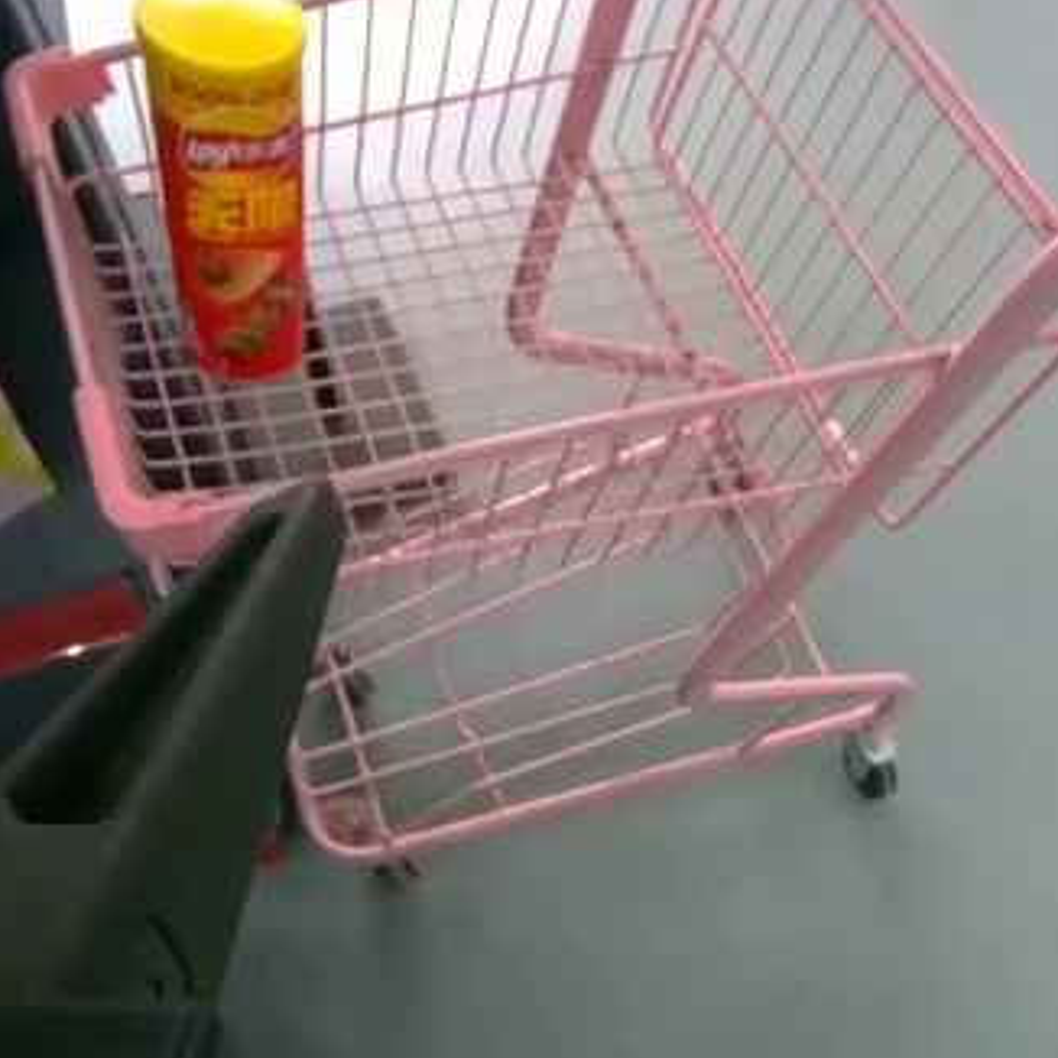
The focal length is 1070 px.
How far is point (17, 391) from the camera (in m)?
0.701
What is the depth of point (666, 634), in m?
1.178
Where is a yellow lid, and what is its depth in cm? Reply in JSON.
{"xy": [219, 21], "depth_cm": 45.4}
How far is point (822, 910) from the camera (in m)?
1.097
